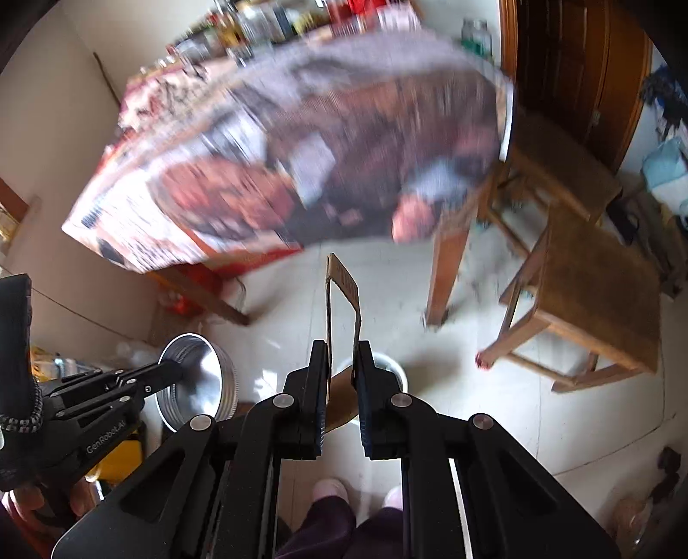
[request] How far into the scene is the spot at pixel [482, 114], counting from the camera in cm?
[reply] 15.7 centimetres
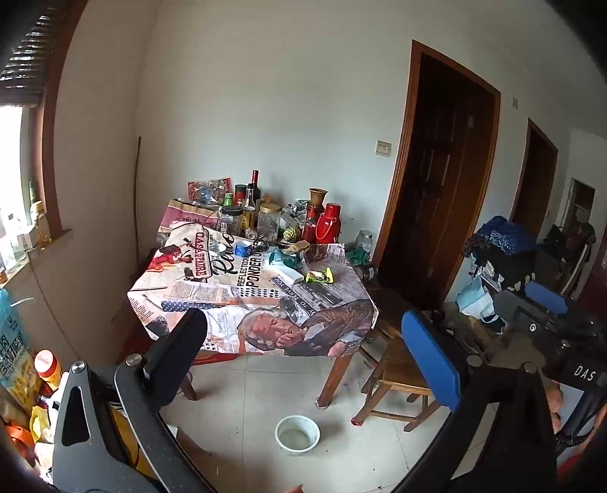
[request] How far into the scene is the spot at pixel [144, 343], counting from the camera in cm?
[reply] 95.8 centimetres
